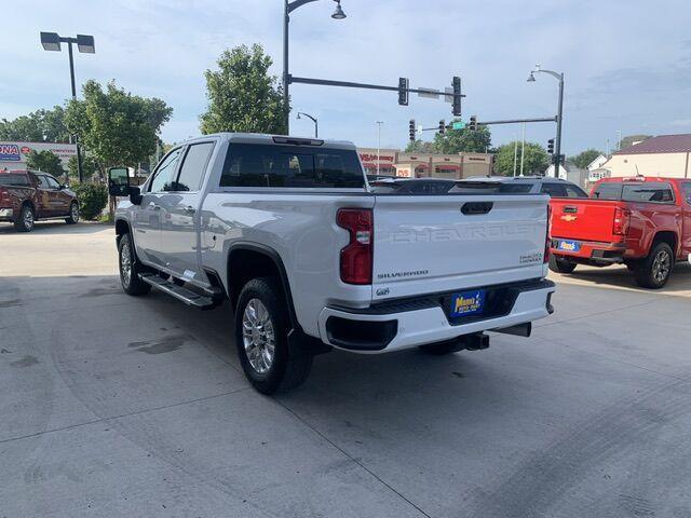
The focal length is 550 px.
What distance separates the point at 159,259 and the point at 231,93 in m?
16.0

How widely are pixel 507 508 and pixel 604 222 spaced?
6.90 metres

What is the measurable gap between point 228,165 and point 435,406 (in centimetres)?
291

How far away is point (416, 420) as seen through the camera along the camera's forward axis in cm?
397

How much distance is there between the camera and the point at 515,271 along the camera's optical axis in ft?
13.8

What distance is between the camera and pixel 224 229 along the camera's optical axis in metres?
4.61

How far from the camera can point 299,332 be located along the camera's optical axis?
3850mm

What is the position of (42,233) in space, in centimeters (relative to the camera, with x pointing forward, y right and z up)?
(1614, -891, 75)

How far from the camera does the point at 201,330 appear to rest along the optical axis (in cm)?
609

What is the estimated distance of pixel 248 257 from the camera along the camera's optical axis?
443 centimetres

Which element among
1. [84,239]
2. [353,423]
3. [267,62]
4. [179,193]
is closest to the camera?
[353,423]

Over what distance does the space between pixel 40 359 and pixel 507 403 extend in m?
4.15

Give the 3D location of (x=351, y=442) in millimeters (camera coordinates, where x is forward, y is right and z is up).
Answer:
(3604, 39, -1209)

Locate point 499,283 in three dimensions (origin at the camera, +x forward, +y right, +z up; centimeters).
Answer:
(407, 114, -18)

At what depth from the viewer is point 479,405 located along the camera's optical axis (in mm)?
4258

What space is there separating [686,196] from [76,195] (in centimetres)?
1825

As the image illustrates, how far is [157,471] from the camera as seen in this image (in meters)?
3.18

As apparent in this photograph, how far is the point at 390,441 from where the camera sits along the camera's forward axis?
3629 mm

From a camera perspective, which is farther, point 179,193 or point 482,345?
point 179,193

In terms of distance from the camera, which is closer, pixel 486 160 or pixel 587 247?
pixel 587 247

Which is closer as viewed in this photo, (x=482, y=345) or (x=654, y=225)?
(x=482, y=345)

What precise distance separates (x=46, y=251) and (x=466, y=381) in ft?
35.3

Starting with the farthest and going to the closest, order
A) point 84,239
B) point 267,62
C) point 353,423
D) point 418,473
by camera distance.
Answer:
point 267,62 → point 84,239 → point 353,423 → point 418,473
